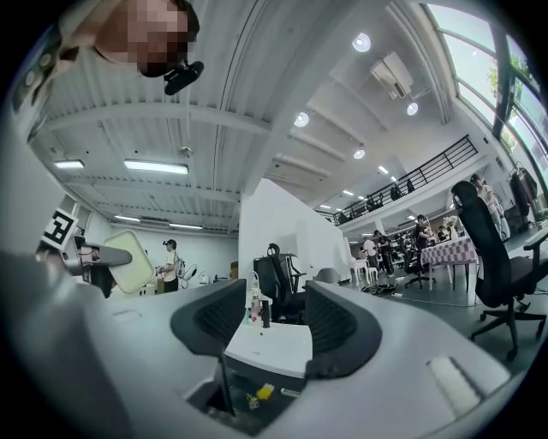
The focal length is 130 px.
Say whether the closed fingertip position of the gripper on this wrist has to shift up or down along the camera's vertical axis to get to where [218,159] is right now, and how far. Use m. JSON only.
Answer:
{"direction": "up", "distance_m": 1.046}

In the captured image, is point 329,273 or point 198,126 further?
point 329,273

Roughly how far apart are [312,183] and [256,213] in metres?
6.697

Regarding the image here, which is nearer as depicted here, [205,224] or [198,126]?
[198,126]

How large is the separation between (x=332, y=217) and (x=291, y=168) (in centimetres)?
402.5

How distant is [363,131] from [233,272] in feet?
24.678

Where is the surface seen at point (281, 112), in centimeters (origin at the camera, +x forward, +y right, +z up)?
(116.7, 5.9, 112.4)

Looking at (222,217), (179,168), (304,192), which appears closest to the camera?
(179,168)

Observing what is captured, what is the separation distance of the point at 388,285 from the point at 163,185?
17.734ft

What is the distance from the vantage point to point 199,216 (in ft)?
13.058

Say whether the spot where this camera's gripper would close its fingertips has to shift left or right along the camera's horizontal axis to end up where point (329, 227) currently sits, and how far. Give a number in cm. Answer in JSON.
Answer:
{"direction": "right", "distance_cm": 198.2}

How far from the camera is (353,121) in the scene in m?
4.211

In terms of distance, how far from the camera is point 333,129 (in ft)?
16.017

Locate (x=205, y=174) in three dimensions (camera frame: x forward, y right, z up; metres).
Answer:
(2.313, -1.411, 0.845)

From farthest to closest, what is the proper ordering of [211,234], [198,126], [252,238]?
[211,234] > [252,238] > [198,126]

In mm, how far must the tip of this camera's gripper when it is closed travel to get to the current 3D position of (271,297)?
1905

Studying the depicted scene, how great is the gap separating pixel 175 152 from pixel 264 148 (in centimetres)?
151.8

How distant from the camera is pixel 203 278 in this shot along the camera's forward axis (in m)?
4.314

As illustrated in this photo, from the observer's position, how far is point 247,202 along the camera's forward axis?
8.779 ft

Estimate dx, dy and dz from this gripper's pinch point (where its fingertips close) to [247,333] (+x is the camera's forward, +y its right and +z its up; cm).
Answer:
(48.9, -16.3, -63.9)

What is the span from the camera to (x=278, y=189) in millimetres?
4077

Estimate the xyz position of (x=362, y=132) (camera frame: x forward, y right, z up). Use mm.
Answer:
(4643, 4008, 3896)

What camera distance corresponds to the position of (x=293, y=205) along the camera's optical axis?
4075 mm

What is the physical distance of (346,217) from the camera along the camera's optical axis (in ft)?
22.459

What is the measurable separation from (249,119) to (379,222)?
6.305m

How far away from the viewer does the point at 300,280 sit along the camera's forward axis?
84.94 inches
